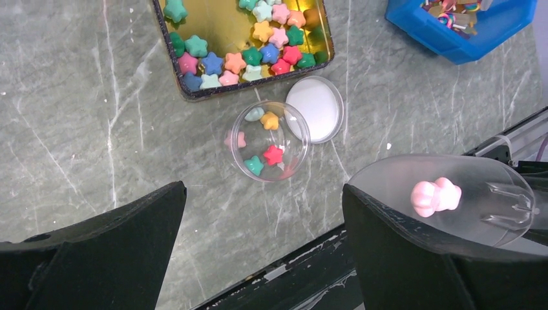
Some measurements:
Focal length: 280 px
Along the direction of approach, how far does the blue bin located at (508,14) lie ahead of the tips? 30.4 centimetres
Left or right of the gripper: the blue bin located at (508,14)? Right
